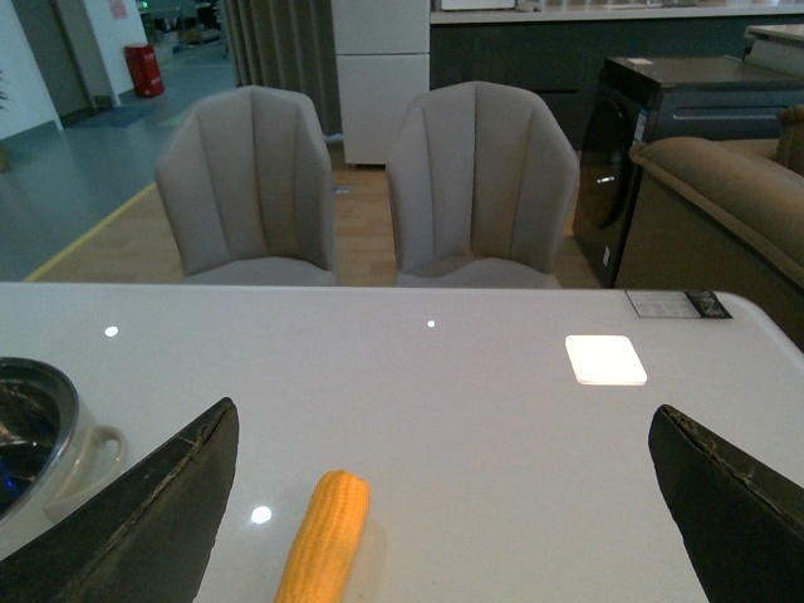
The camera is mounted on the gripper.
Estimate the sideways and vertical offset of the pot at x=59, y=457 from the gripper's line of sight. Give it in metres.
left 0.255, down 0.202
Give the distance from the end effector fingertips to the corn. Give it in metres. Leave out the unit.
0.332
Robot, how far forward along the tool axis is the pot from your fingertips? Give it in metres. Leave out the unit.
0.177
